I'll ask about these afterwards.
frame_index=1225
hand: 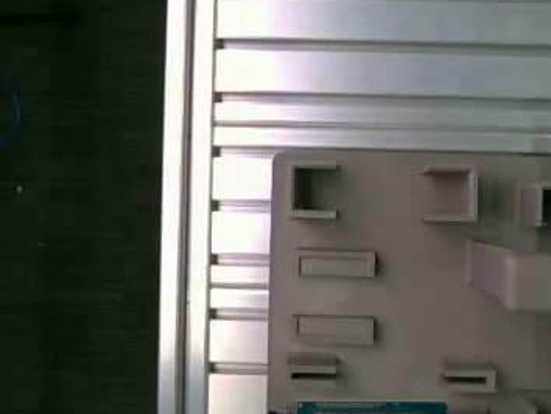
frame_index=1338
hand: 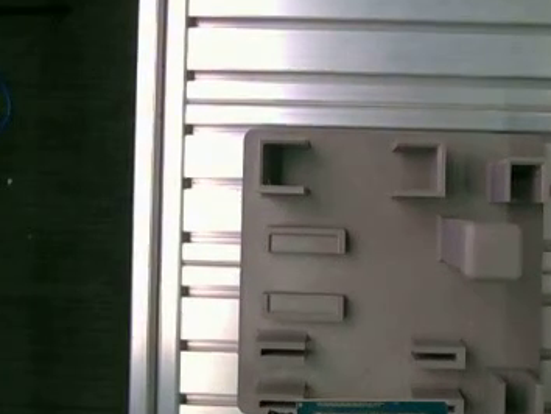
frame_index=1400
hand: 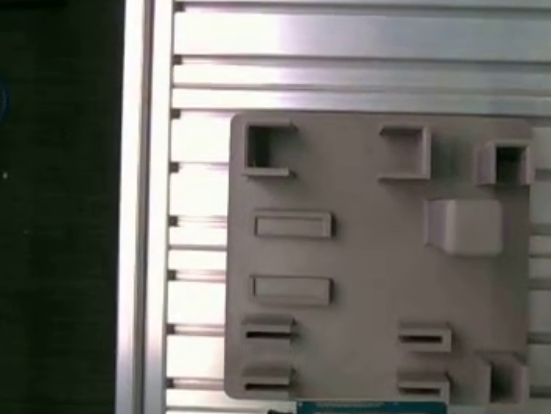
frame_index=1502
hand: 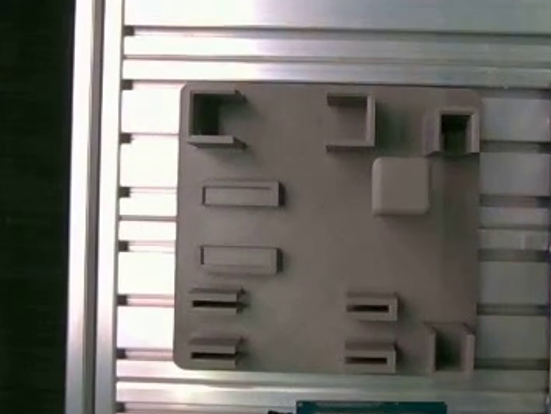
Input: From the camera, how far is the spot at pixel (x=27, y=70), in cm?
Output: The camera is separated from the spot at pixel (x=27, y=70) by 136.1 centimeters.
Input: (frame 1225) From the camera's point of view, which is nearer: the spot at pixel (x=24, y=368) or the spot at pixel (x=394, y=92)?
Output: Checking the spot at pixel (x=24, y=368) against the spot at pixel (x=394, y=92), the one with less depth is the spot at pixel (x=394, y=92).
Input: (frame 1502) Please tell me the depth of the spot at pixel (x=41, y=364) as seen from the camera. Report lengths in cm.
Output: From where the picture was taken, the spot at pixel (x=41, y=364) is about 135.7 centimeters away.
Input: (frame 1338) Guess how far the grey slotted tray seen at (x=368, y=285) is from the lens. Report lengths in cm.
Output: Seen from the camera, the grey slotted tray seen at (x=368, y=285) lies at a depth of 44.0 centimeters.
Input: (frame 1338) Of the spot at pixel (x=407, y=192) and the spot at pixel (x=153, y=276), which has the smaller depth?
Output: Between the spot at pixel (x=407, y=192) and the spot at pixel (x=153, y=276), the one closer to the camera is the spot at pixel (x=407, y=192).
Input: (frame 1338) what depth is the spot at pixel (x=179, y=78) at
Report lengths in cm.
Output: As far as I can tell, the spot at pixel (x=179, y=78) is 46.2 centimeters from the camera.
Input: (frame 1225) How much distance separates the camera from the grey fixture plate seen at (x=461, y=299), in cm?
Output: The photo places the grey fixture plate seen at (x=461, y=299) at a depth of 43.3 centimeters.
